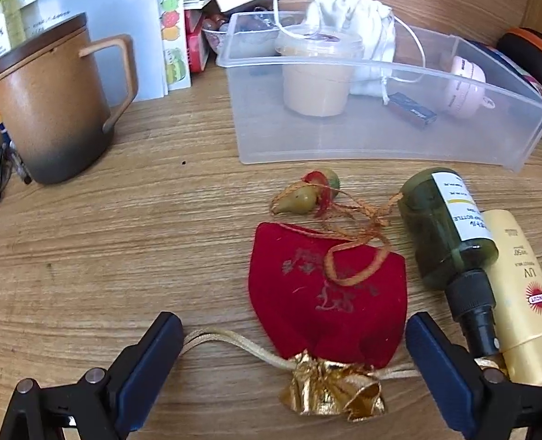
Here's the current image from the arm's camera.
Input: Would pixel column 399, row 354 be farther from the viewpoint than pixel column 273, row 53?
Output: nope
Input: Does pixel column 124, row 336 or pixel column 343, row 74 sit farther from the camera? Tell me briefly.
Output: Pixel column 343, row 74, it's more distant.
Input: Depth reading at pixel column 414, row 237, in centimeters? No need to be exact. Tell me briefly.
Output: 13 cm, roughly.
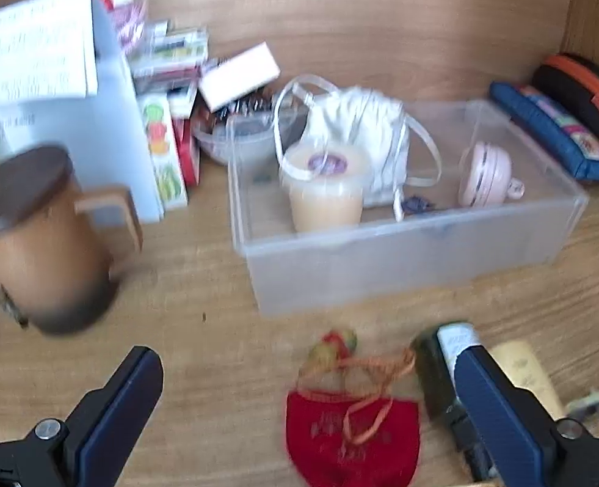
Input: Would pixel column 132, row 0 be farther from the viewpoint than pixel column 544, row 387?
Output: yep
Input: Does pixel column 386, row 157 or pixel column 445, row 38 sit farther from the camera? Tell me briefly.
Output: Pixel column 445, row 38, it's more distant.
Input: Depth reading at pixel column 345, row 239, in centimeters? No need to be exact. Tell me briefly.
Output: 20 cm, roughly.
